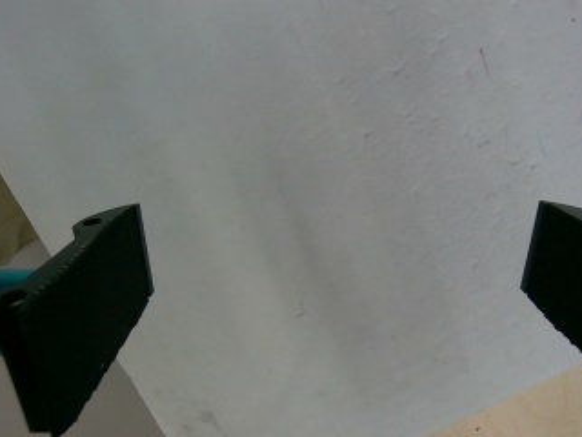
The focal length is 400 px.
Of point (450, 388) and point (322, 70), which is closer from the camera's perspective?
point (322, 70)

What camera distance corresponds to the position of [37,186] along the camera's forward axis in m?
0.192

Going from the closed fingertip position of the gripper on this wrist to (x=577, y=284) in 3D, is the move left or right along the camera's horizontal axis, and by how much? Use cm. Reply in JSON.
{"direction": "right", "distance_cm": 4.9}

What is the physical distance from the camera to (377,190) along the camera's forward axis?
198 mm

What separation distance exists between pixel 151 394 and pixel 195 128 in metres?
0.142

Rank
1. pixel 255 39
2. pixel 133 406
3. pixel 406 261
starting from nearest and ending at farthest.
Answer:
pixel 255 39 < pixel 406 261 < pixel 133 406

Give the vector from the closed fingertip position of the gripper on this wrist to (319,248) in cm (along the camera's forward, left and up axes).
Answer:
(9.0, -0.4, -0.7)

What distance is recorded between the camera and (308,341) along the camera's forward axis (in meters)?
0.210

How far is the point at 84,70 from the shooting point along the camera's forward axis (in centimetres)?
18.4

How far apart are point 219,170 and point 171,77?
1.90 inches

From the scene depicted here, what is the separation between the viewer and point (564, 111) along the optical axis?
19.5cm

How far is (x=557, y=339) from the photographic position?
8.51 inches

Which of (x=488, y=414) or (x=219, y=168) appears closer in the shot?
(x=219, y=168)

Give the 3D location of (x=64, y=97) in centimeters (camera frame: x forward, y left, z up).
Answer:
(18.5, 10.6, 5.7)

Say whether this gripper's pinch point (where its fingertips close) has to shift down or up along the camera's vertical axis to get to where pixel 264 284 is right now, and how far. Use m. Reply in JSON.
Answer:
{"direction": "down", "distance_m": 0.026}

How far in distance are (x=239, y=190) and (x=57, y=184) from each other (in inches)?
3.47

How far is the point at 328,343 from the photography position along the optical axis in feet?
0.692

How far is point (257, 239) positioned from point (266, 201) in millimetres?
20

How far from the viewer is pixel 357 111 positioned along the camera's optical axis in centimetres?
19.2

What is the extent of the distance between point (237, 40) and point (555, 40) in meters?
0.154

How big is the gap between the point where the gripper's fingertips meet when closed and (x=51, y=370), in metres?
0.071

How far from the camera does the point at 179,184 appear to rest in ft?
0.637

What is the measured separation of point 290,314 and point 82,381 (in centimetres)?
14.2

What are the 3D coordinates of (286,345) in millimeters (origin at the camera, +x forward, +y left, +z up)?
(210, 2, -67)

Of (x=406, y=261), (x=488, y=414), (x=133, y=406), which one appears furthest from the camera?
(x=133, y=406)

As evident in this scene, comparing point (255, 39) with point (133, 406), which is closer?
point (255, 39)

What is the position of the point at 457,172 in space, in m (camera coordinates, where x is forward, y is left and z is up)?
(0.198, -0.084, 0.023)
